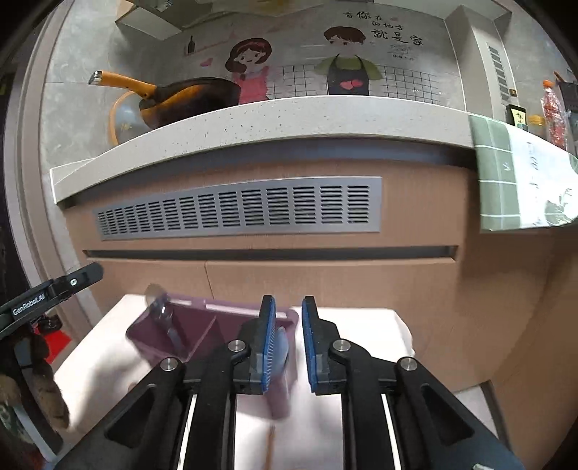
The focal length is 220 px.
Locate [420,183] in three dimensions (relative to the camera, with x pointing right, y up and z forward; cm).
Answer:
(19.0, 8.8, 26.9)

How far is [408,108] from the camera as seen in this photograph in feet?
0.693

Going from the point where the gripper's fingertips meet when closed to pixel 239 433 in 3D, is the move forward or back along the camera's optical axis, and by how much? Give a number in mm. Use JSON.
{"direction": "forward", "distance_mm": 48}

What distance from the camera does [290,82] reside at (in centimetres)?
69.3

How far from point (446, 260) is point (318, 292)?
9.09 inches

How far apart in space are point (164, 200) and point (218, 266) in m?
0.150

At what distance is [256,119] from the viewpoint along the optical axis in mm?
248

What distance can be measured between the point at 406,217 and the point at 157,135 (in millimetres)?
396

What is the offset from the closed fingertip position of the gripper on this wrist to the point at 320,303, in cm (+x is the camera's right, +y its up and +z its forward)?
(5.4, -6.2, 24.0)

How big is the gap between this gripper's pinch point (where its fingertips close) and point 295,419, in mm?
173

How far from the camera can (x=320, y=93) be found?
69.6 cm

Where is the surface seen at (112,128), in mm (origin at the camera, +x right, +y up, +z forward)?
(-612, 408, 515)

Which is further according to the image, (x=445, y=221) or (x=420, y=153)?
(x=445, y=221)

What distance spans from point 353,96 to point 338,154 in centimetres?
8.3

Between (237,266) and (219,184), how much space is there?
138mm

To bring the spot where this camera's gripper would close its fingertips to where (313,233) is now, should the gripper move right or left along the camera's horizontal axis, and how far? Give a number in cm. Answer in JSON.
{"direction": "right", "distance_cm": 3.6}

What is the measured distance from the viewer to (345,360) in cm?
7.1

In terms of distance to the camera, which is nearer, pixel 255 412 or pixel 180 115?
pixel 255 412

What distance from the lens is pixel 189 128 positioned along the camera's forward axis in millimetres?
261

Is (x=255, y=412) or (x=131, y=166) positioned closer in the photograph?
(x=255, y=412)

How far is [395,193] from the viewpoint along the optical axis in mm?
282

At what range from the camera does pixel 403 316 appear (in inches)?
13.93

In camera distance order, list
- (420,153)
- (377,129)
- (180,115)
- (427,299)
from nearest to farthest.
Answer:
(377,129) < (420,153) < (427,299) < (180,115)

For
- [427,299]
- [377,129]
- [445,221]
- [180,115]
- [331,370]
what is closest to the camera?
[331,370]

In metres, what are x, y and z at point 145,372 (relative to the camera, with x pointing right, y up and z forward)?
(-0.218, -0.195, 0.248)

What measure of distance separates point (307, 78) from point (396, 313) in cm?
83.7

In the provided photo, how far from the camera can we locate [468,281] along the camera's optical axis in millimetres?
308
